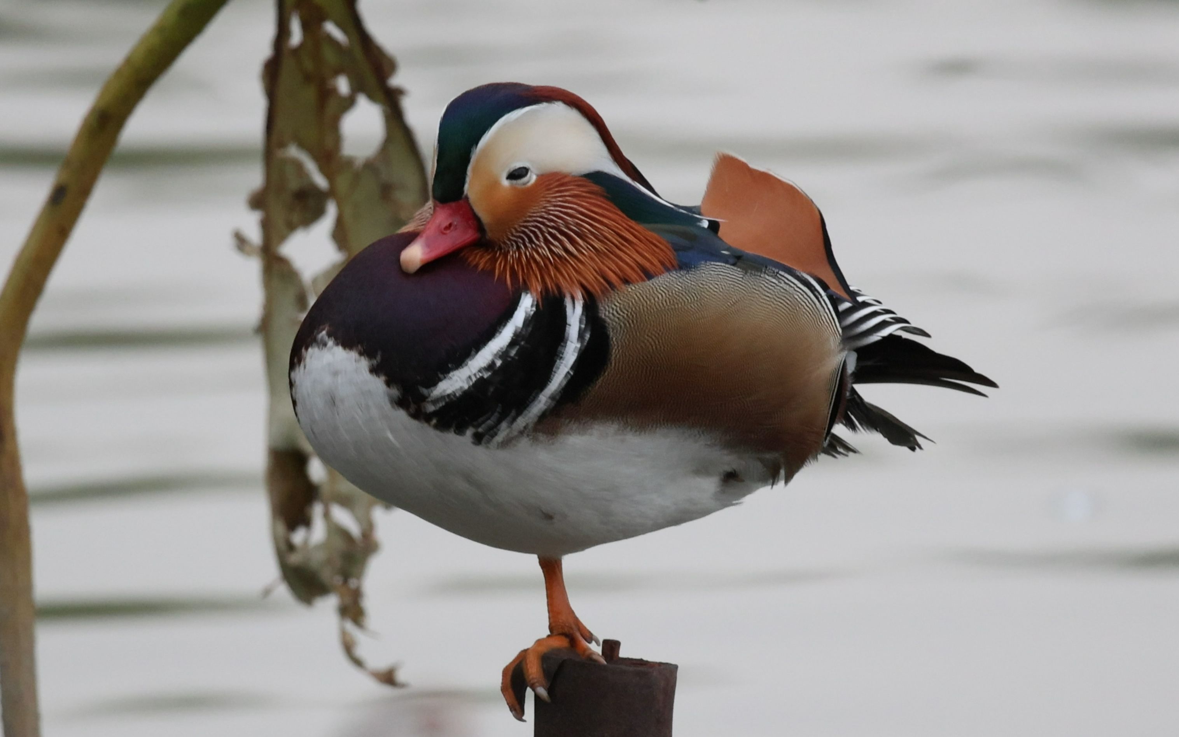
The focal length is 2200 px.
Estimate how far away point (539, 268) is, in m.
0.906
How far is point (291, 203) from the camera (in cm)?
122.8
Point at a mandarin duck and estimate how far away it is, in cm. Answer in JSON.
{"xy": [592, 348], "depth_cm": 90.3}
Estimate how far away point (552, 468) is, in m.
0.911
